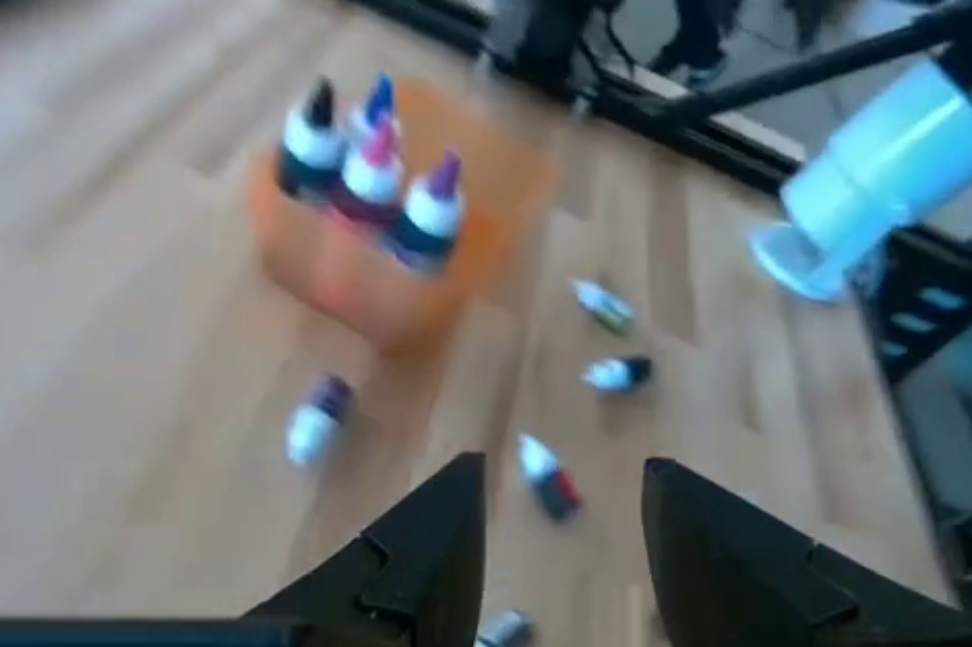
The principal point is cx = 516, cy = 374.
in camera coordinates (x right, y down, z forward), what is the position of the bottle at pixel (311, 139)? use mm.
(-102, -118, 336)
